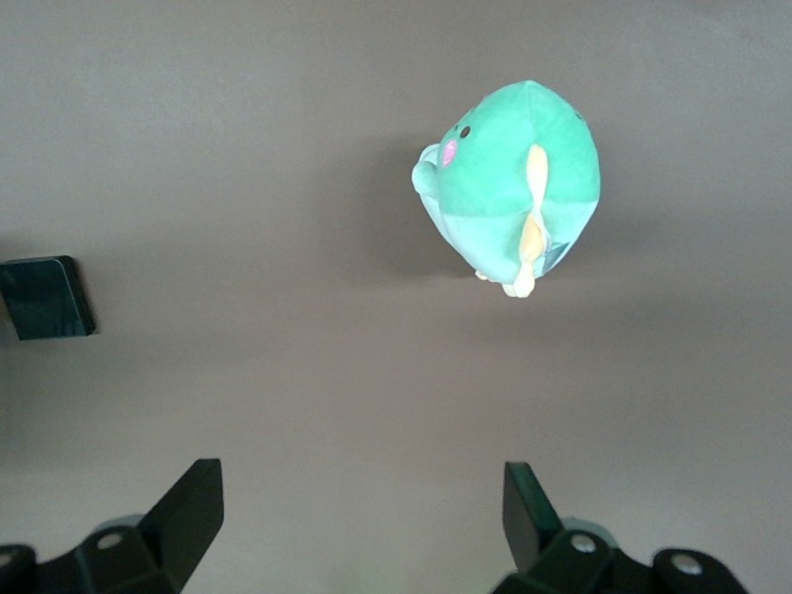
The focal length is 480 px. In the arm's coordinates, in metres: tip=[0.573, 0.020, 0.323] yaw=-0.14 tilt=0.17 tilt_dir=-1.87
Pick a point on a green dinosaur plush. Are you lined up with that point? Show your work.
Green dinosaur plush: pixel (507, 186)
Spot straight below the gripper: (393, 266)
Gap right in the image ≈ 0.073 m
Gap up in the image ≈ 0.087 m
Image right, in the arm's axes = (cos(yaw), sin(yaw)) = (cos(-0.14), sin(-0.14)) = (0.990, -0.140)
Image up, in the arm's axes = (-sin(yaw), cos(yaw)) = (0.140, 0.990)
Move = gap right × image right + gap up × image up = 0.073 × (0.990, -0.140) + 0.087 × (0.140, 0.990) = (0.084, 0.076) m
Goal = tip + move = (0.573, 0.020) + (0.084, 0.076) = (0.657, 0.096) m
Distance to move = √(0.084² + 0.076²) = 0.113 m
Lined up (within 0.02 m)? 0.113 ≥ 0.02, so no
